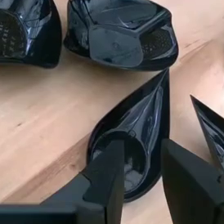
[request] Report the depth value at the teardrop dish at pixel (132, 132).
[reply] 169 mm
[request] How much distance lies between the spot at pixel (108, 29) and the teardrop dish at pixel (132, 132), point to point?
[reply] 90 mm
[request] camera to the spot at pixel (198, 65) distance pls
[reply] 249 mm
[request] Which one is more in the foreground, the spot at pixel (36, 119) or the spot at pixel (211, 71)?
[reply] the spot at pixel (36, 119)
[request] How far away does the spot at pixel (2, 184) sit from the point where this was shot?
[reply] 139 mm
